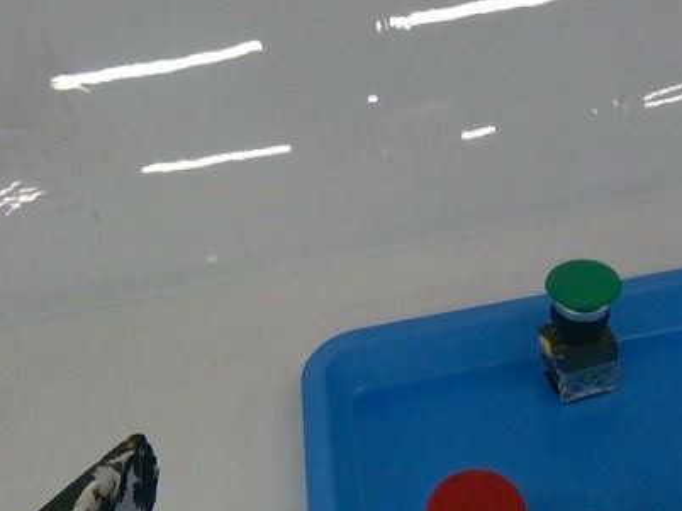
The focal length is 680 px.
Operator: Where, left or right, would the green-capped button at pixel <582, 286> be in a top-bottom flipped copy of the picture?
Robot: right
Operator: Which half of a mirrored copy of this photo contains the green-capped button at pixel <582, 286>, right or left?
Robot: left
